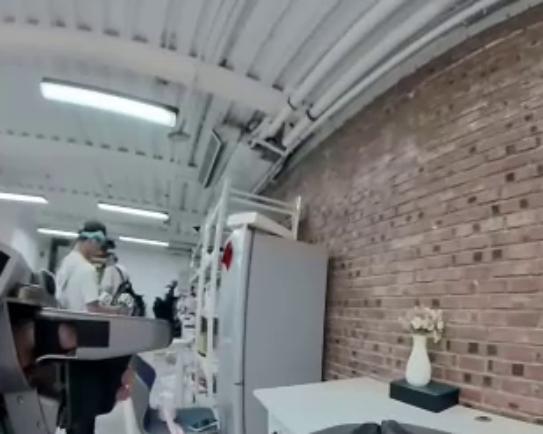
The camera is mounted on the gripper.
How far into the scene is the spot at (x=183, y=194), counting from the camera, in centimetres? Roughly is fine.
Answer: Roughly 552 centimetres from the viewpoint.
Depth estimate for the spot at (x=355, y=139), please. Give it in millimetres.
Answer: The depth is 1996 millimetres.
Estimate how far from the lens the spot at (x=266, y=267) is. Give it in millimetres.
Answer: Depth: 1594 millimetres.
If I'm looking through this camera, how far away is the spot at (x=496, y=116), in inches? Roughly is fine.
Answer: I'd estimate 36 inches.
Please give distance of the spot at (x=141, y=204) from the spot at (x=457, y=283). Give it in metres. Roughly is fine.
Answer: I'd say 6.24 metres.
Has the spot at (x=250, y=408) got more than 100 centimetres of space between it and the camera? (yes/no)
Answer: Yes
